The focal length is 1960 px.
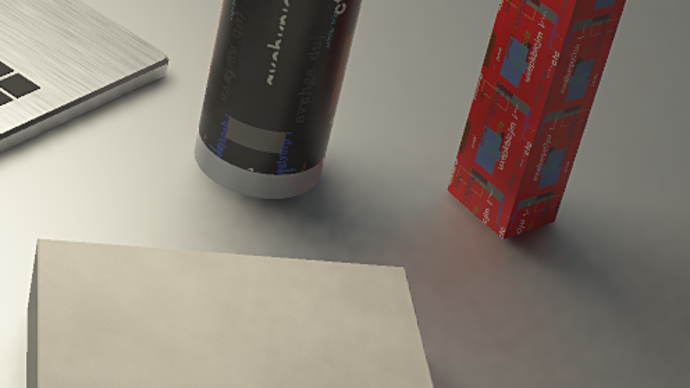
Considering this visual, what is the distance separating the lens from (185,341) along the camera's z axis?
0.817 m

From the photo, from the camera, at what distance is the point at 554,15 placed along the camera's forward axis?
3.045 feet

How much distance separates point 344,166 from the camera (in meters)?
1.021

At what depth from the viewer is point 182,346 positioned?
2.671ft

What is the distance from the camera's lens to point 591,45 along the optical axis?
944 millimetres

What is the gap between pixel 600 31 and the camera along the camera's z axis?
942mm

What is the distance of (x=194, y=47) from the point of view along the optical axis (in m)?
1.085

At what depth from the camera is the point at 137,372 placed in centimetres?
79.6

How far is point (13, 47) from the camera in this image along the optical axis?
1.027 m
